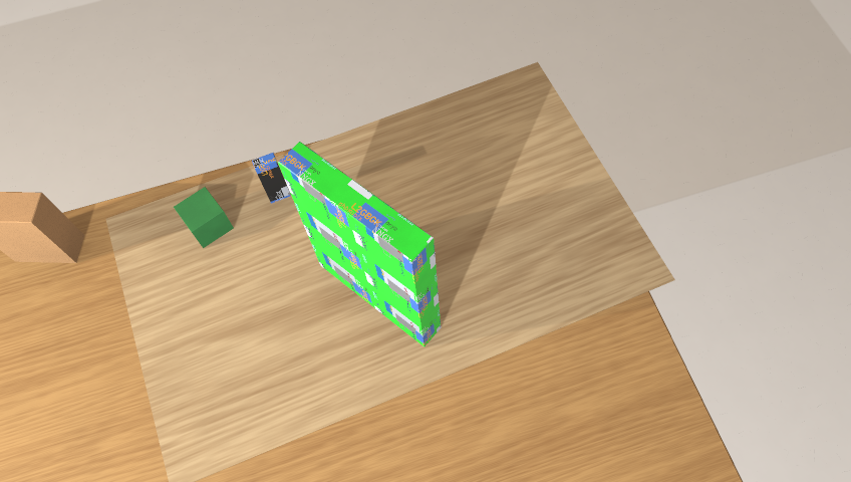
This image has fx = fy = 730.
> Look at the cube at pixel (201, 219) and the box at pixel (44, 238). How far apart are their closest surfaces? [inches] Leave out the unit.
4.7
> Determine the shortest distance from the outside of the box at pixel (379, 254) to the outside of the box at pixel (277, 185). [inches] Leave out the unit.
3.6
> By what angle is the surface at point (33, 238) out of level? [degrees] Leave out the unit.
90
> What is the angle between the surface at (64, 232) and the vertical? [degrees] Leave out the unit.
0
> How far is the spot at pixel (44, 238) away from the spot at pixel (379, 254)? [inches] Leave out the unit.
15.7
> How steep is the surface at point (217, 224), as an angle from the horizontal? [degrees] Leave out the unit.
90
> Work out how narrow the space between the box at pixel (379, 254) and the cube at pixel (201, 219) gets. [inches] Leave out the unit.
4.6
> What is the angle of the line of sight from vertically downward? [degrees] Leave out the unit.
27
